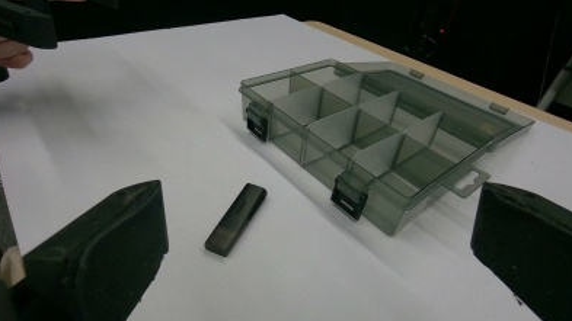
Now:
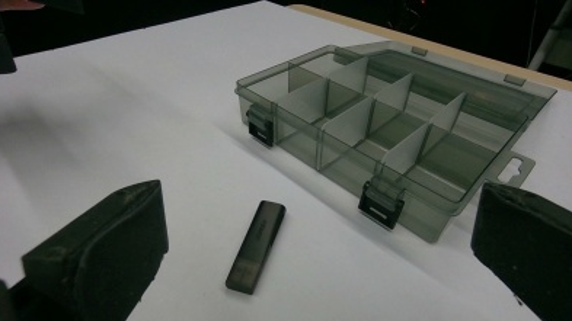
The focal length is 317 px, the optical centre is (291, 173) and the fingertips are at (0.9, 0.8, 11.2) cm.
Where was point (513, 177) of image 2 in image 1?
[466, 186]
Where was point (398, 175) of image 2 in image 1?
[369, 175]
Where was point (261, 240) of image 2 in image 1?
[241, 214]
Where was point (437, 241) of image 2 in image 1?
[395, 235]
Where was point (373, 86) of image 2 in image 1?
[364, 99]
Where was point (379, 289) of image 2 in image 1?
[335, 267]
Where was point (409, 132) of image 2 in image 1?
[382, 138]
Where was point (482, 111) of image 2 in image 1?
[459, 131]
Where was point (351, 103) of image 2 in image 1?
[339, 110]
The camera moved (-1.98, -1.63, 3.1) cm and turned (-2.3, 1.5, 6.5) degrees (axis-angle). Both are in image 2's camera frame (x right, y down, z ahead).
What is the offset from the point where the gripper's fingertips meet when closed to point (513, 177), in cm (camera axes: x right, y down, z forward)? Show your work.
Same point in image 1: (466, 186)
Lens distortion: small
Corrected for the turn = (466, 186) rotated by (2.3, -1.5, -6.5) degrees = (455, 154)
Disparity in x = 455 - 513 = -58 px
Pixels from centre = 455 - 291 = 164 px
Depth = (focal length · move right - pixels from centre · move ahead) / disparity = (317 · (-1.98) - 164 · 3.1) / (-58) = (-627.66 - 508.4) / (-58) = -1136.06 / (-58) = 19.6 cm
Right of the camera = (x - centre x) · depth / focal length = (513 - 291) · 19.6 / 317 = 13.7 cm
Down from the camera = (y - centre y) · depth / focal length = (177 - 173) · 19.6 / 317 = 0.2 cm
Offset = (right, down, depth) - fingertips = (13.7, 0.2, 19.6) - (0.9, 0.8, 11.2) = (12.8, -0.6, 8.4) cm
Would closing now pinch that exact spot? no
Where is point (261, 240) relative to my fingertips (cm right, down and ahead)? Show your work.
Same point in image 1: (241, 214)
Lens distortion: small
Corrected for the turn = (241, 214) rotated by (2.3, -1.5, -6.5) degrees = (237, 207)
Disparity in y = 207 - 240 = -33 px
Pixels from centre = 207 - 173 = 34 px
Depth = (focal length · move down - pixels from centre · move ahead) / disparity = (317 · (-1.63) - 34 · 3.1) / (-33) = (-516.71 - 105.4) / (-33) = -622.11 / (-33) = 18.9 cm
Right of the camera = (x - centre x) · depth / focal length = (261 - 291) · 18.9 / 317 = -1.8 cm
Down from the camera = (y - centre y) · depth / focal length = (240 - 173) · 18.9 / 317 = 4.0 cm
Offset = (right, down, depth) - fingertips = (-1.8, 4.0, 18.9) - (0.9, 0.8, 11.2) = (-2.7, 3.2, 7.7) cm
Would closing now pinch that exact spot? no
